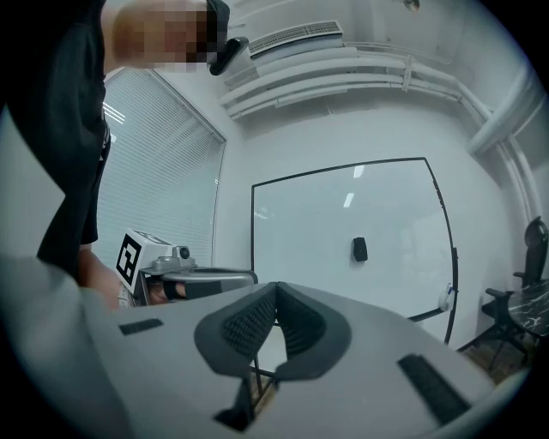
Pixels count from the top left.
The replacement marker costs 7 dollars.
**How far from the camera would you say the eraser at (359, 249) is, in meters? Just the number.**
0.56

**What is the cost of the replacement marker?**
The replacement marker costs 7 dollars.

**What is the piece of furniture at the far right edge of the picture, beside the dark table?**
A black chair

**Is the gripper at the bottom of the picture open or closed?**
Partly open, with the tips together

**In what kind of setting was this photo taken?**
The photo was taken in an indoor room with white walls, resembling an office or meeting room.

